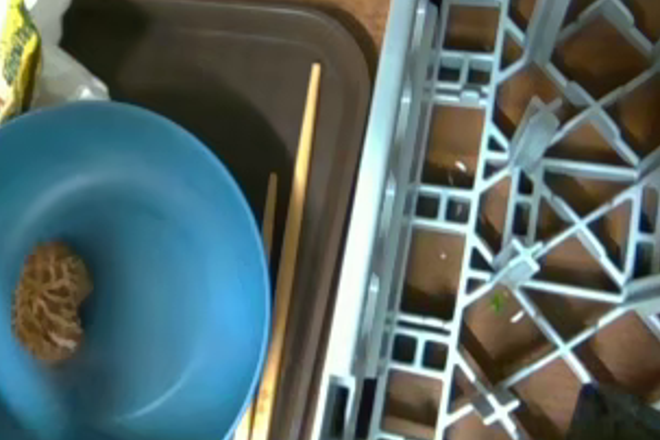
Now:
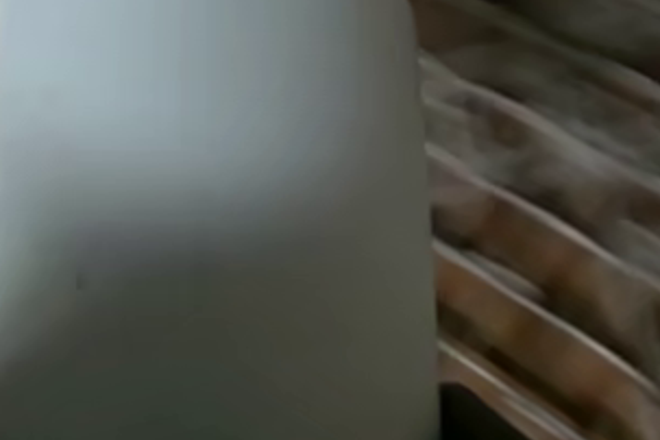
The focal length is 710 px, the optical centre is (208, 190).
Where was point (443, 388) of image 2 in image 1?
on the gripper
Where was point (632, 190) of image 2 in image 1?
out of view
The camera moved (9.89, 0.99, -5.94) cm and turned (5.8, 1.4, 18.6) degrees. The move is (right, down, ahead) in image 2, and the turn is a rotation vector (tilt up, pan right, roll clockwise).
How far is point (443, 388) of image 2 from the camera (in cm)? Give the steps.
Match in image 1: it moves with the camera, so can't triangulate
Depth by eye ≈ 9.2 cm
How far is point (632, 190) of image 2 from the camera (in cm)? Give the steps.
Match in image 1: out of view, so can't triangulate
Depth by eye ≈ 31.6 cm
